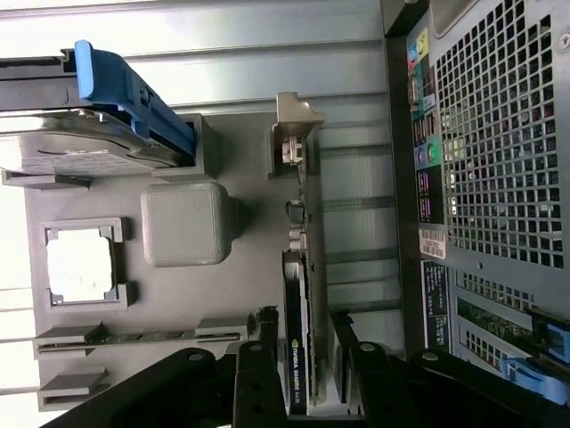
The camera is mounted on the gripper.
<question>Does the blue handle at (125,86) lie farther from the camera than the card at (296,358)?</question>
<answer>no</answer>
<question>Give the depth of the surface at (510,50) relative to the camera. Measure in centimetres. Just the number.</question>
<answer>14.7</answer>
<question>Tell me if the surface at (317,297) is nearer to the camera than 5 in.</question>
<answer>no</answer>
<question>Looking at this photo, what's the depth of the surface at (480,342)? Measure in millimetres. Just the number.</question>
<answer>216</answer>
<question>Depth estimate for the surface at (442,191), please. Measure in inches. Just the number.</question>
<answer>8.5</answer>
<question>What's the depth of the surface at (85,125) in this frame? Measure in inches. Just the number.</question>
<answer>4.7</answer>
